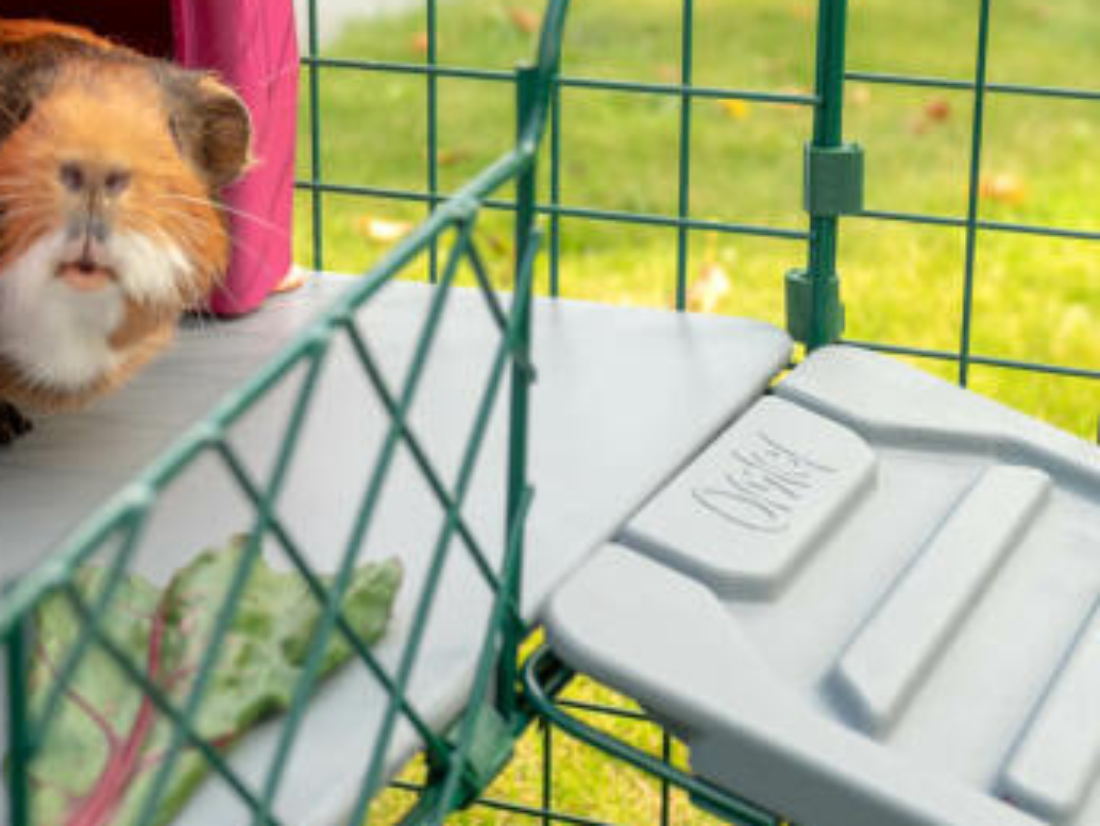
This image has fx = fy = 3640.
Q: From this vantage point, how far off is the guinea pig in cm? Roughly is fine.
A: 109
Q: From this vantage point, how far off is the green leafy vegetable in cm? Roughly is fine.
A: 99
